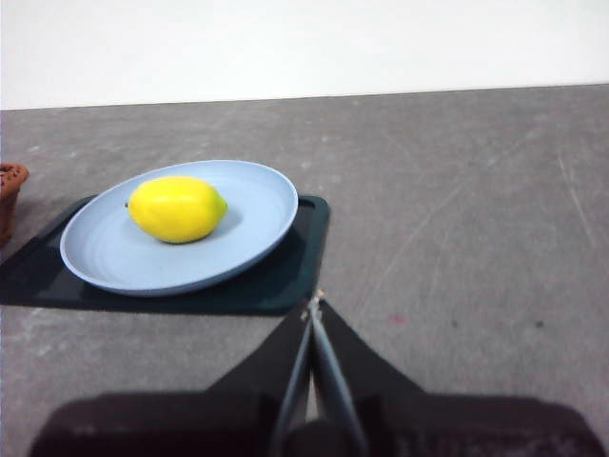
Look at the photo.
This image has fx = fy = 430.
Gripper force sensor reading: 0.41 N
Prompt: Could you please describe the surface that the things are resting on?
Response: They are on a flat, greyish-brown surface with some small marks and scratches.

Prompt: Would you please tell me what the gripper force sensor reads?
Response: The gripper force sensor reads 0.41 N.

Prompt: Depth reading at the plate at x=258, y=229?
Response: It's about 37.5 cm away.

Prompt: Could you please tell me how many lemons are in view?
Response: There is one lemon in view.

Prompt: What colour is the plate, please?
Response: Pale blue

